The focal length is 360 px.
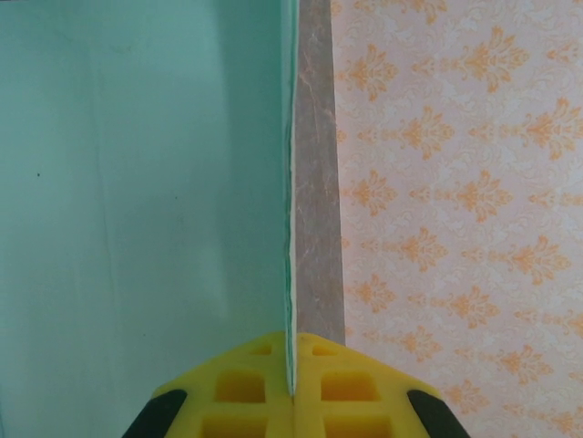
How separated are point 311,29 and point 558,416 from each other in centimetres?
54.3

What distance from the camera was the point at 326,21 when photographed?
36.9 centimetres

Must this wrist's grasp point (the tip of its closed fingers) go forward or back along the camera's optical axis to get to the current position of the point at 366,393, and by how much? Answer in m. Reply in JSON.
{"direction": "back", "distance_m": 0.023}

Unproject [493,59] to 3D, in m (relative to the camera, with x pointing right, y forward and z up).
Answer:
(0.199, 0.354, 0.157)

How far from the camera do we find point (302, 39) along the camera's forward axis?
322 millimetres

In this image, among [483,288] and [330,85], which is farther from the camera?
[483,288]

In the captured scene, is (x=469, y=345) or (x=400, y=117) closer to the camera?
(x=400, y=117)

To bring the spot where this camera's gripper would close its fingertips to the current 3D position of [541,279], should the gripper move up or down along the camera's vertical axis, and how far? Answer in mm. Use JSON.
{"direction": "down", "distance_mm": 37}

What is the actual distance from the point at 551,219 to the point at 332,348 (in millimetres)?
401

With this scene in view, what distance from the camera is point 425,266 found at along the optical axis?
0.451 meters

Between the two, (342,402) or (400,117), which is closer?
(342,402)

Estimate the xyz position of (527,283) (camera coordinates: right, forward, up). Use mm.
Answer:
(270, 409, -78)

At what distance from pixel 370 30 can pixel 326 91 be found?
8.6 centimetres

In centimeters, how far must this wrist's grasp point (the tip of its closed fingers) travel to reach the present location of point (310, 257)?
27.6

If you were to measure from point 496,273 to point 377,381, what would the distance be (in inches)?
16.47

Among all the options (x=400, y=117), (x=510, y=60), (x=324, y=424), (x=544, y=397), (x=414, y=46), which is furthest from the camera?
(x=544, y=397)

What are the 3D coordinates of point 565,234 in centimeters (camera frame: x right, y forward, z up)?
(29.0, 37.8, -2.0)

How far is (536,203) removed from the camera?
0.380 meters

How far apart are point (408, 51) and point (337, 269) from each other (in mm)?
263

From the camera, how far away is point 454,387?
1.610ft

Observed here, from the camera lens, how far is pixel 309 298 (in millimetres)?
374

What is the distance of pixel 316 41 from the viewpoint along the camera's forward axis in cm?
35.0

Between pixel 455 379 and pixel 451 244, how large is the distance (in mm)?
201

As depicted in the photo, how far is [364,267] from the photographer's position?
0.487m

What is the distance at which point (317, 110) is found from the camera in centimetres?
36.1

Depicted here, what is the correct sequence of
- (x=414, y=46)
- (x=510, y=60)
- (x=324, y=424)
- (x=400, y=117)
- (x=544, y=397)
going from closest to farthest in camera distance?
(x=324, y=424) < (x=510, y=60) < (x=414, y=46) < (x=400, y=117) < (x=544, y=397)

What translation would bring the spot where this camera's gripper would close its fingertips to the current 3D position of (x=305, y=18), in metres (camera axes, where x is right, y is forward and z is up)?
(0.009, 0.230, 0.215)
